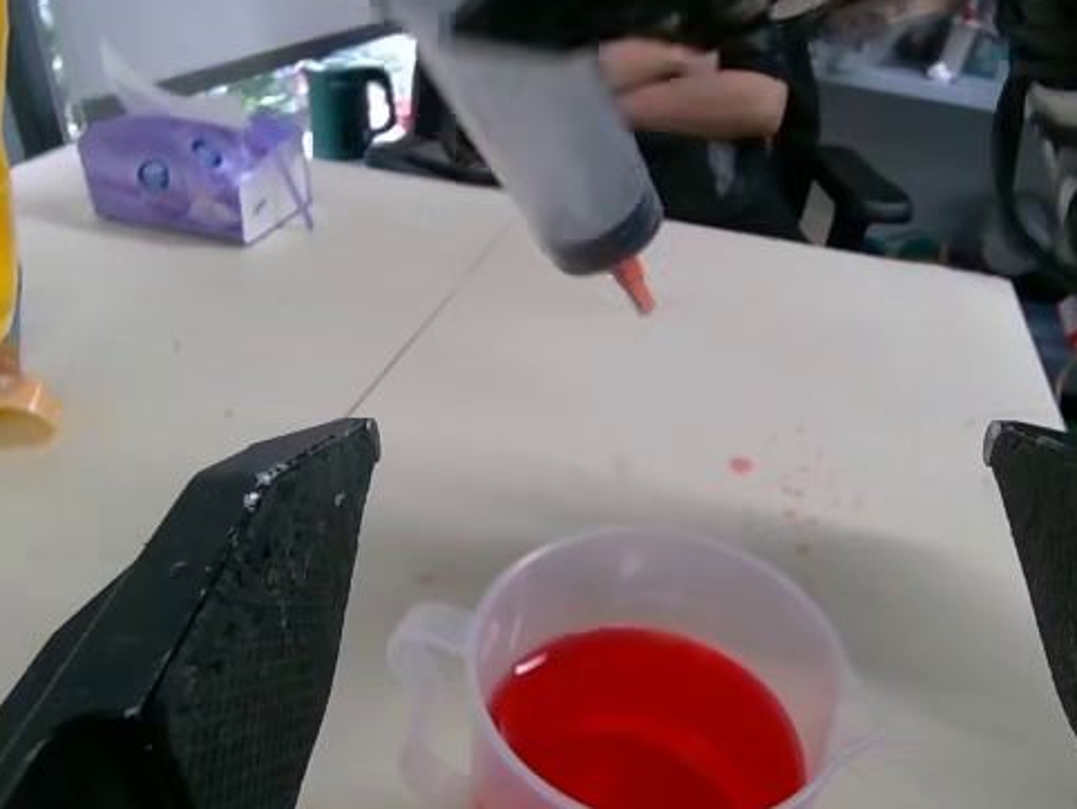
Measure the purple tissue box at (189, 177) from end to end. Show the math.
Actual size ≈ 14.8 cm
Edge pixels: (85, 176), (308, 180)
Apparent size = √((308 − 85)² + (180 − 176)²) = 223 px
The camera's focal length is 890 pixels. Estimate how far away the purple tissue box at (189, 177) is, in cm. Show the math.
Distance from the camera = focal length × actual size ÷ apparent size = 890 × 14.8 ÷ 223 = 59.1 cm
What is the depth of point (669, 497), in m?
0.406
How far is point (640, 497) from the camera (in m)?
0.404
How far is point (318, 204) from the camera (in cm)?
67.6
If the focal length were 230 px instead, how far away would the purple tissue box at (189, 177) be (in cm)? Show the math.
Distance from the camera = focal length × actual size ÷ apparent size = 230 × 14.8 ÷ 223 = 15.3 cm
